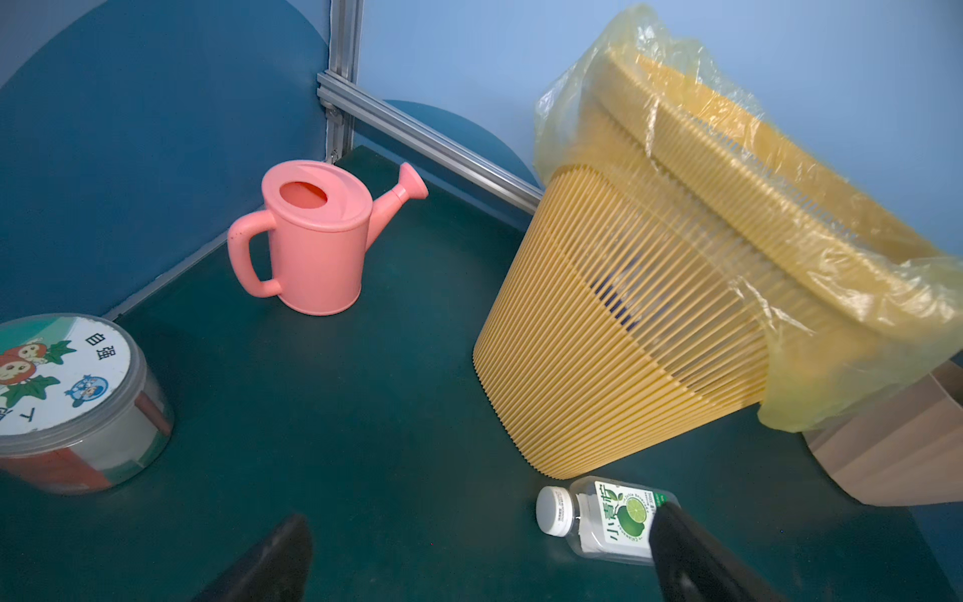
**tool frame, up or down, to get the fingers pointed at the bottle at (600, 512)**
Down

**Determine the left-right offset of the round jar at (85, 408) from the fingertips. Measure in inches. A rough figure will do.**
9 inches left

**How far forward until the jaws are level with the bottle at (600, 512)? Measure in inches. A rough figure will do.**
~6 inches

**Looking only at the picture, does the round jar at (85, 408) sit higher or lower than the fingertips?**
Higher

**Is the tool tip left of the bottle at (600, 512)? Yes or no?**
Yes

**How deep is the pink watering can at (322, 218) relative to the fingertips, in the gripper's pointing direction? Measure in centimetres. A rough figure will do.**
~25 centimetres

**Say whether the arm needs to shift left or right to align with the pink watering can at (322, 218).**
Left

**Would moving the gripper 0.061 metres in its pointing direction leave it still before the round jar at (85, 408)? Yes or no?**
Yes

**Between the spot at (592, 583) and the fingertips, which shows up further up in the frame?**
The fingertips

